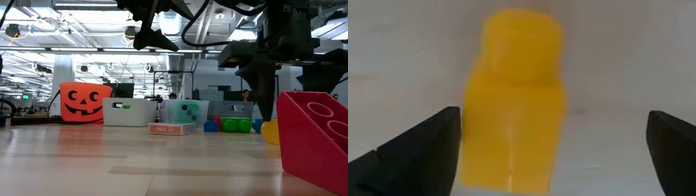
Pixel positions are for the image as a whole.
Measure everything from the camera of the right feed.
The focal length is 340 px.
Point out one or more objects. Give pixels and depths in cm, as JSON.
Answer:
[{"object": "small yellow brick", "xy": [517, 99], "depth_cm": 10.9}]

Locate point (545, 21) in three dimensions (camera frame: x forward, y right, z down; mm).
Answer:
(112, 8, -25)

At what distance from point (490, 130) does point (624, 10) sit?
2.53 inches

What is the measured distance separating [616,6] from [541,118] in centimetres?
4.9

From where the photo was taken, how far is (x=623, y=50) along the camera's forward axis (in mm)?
129

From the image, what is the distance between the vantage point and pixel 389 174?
0.066m

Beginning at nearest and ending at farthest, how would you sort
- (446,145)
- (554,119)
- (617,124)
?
(446,145) → (554,119) → (617,124)

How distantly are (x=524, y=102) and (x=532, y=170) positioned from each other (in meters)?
0.025

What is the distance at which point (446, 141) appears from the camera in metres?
0.092

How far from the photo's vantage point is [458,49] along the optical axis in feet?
0.430

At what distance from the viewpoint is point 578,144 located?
14.8 cm

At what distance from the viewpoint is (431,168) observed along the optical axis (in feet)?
0.270

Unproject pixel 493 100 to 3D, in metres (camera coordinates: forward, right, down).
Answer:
(0.110, -0.009, 0.000)

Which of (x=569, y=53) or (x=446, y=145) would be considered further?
(x=569, y=53)

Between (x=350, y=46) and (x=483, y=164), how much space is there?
70 mm

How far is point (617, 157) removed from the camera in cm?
15.1

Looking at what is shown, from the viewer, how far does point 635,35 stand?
126 millimetres

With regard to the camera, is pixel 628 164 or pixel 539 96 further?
pixel 628 164
